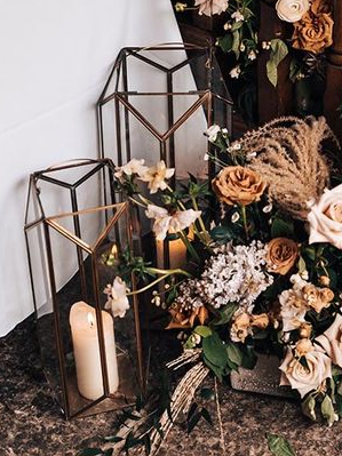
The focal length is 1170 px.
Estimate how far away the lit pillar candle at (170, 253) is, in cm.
210.5
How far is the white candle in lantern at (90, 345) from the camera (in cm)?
197.0
